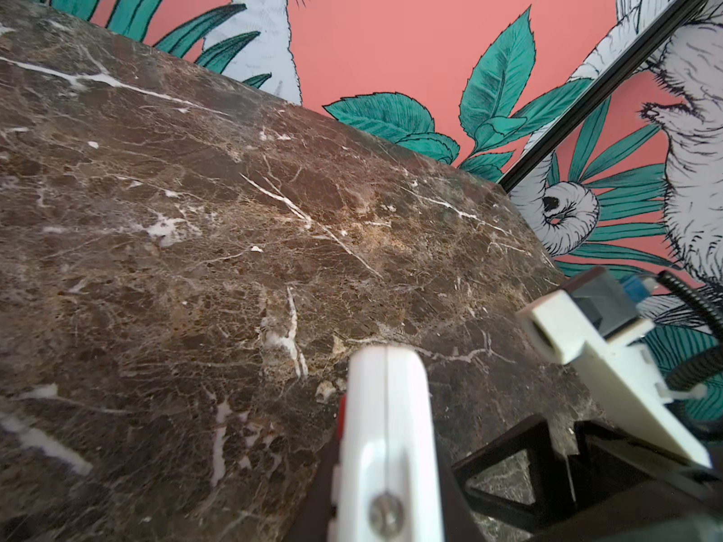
Relative to the camera, pixel (428,211) sits at a depth of 46 cm.
Pixel (239,242) lies at roughly 26 cm from the camera.
Along the camera's viewing axis, pixel (363,220) is 36 cm out.
Pixel (487,109) has a depth from the camera of 61 cm.
Along the camera's viewing axis, pixel (685,430) is 13 cm out.
From the lens, pixel (19,368) is about 16 cm away.
Relative to the camera, pixel (467,93) sits at a depth of 56 cm.
